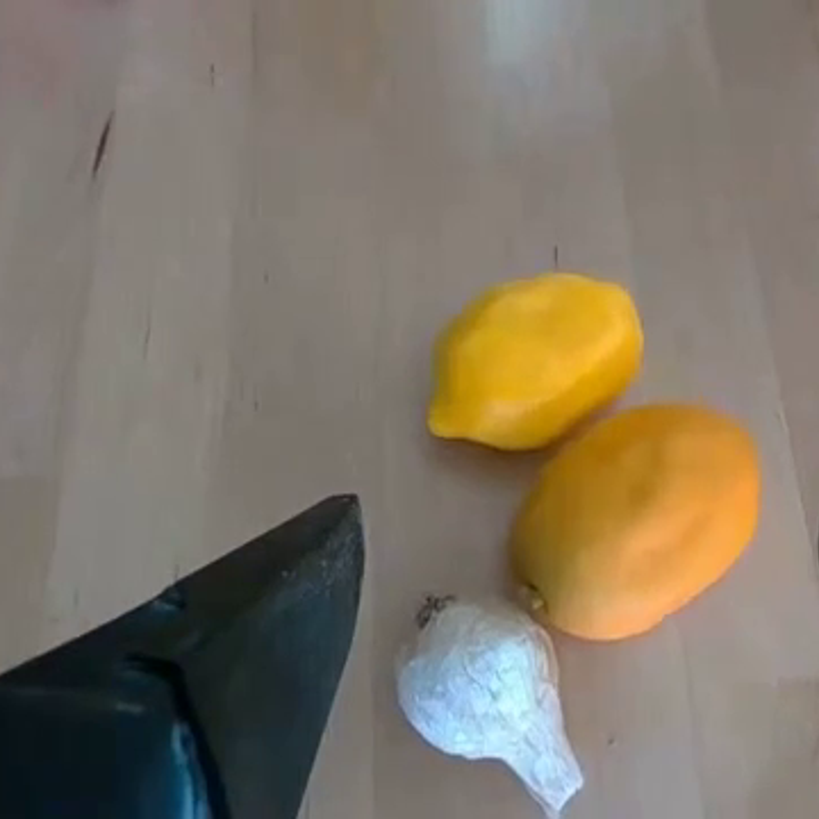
### At what distance from the camera does the orange lemon @ <635, 522> appear? Report lengths in metres. Format: JSON
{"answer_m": 0.184}

### Identify whether the orange lemon @ <635, 522> is left or right of the gripper in the image. Format: JSON
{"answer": "right"}

### In its own camera frame, must the tool tip rise or drop to point straight at the garlic bulb? Format: JSON
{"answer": "down"}

### Please report the left/right offset of the garlic bulb from the gripper. Report lengths in metres. Format: JSON Count left as positive.
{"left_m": 0.017}

### Does the TCP fall short of the yellow lemon @ <538, 358> after 0.04 m along its heading? Format: JSON
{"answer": true}

### Give the horizontal offset in the image from the fingertips to the yellow lemon @ <538, 358>. Report lengths in metres. Format: JSON Use signs: + is left.
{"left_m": 0.004}

### Measured only along the gripper's pointing direction, how far away from the fingertips is the garlic bulb? Report lengths in metres. Format: JSON
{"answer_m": 0.050}

